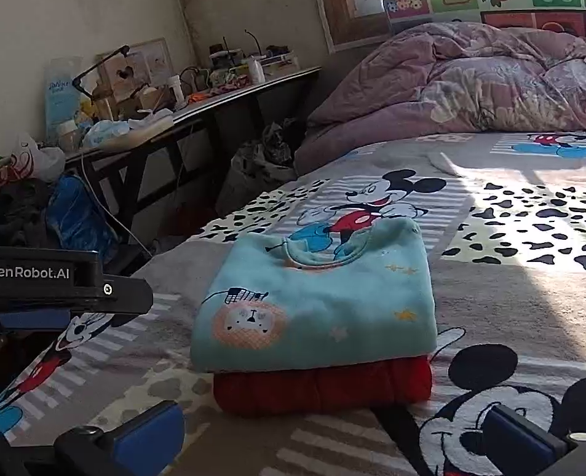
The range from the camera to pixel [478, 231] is 61 cm.
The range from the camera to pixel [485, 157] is 89 cm.
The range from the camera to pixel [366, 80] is 142 cm.
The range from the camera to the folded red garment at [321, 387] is 36 cm.
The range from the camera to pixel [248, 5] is 179 cm.
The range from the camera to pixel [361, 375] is 35 cm.
